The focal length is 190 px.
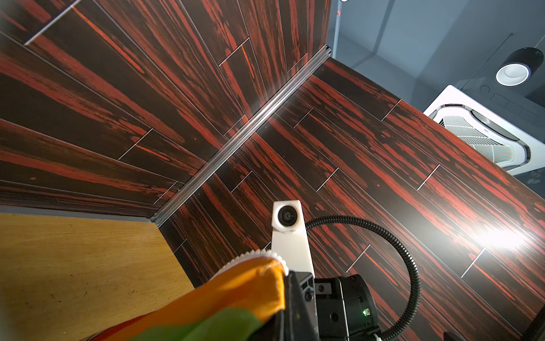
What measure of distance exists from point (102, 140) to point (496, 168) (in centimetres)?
108.2

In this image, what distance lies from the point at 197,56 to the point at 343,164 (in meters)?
0.523

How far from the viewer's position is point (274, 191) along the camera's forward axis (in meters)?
0.691

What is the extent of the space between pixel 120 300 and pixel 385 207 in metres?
0.719

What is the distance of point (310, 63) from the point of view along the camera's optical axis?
0.786 metres

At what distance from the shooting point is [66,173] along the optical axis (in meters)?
0.410

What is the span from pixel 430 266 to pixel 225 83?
0.781 m

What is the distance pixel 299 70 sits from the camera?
0.779 meters

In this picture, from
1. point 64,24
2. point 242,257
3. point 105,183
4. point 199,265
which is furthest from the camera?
point 199,265

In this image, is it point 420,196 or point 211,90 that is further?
point 420,196

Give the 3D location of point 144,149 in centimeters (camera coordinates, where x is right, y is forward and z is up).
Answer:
(-36.2, 50.4, 6.0)

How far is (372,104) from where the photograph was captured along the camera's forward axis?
0.714m

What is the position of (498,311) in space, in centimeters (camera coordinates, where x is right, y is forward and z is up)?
(59.1, 51.8, -35.0)

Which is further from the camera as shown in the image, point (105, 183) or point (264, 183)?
point (264, 183)

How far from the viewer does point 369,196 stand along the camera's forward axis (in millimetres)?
632

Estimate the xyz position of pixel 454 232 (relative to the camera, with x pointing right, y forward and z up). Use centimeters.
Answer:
(52.1, 57.4, -16.4)

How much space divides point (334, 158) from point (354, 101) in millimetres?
230

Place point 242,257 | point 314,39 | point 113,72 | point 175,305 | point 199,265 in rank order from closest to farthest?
point 175,305 → point 242,257 → point 113,72 → point 199,265 → point 314,39

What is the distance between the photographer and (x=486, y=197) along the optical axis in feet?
1.914

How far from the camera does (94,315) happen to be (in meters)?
0.344

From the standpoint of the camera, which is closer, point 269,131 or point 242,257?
point 242,257

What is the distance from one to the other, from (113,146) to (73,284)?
0.266 meters

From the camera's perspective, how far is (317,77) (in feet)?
2.612
